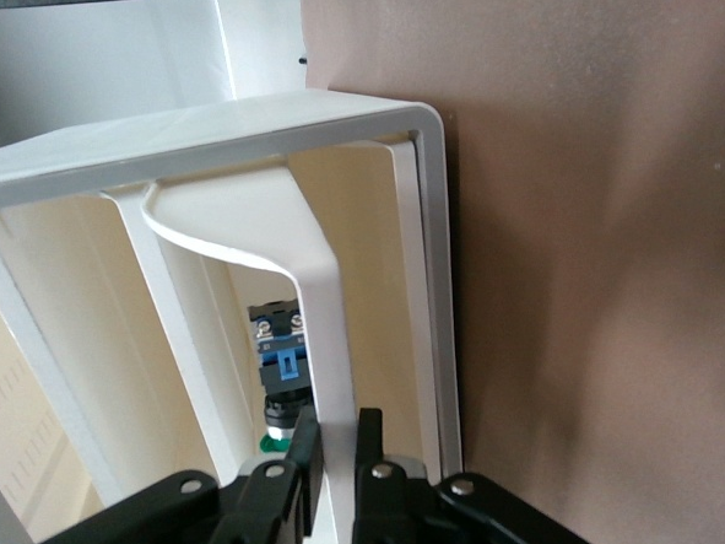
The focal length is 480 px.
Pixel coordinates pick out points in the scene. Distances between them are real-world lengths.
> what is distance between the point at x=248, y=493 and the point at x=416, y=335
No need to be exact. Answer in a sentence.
The point at x=248, y=493 and the point at x=416, y=335 sit about 19 cm from each other.
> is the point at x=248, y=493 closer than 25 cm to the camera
Yep
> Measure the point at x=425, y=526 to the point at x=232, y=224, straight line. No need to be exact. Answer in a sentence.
Going straight from the point at x=425, y=526 to the point at x=232, y=224 covers 11 cm.
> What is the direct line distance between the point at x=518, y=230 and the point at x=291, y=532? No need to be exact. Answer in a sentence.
The point at x=291, y=532 lies at a distance from the point at x=518, y=230 of about 15 cm.
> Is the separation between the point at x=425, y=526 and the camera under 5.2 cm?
Nope
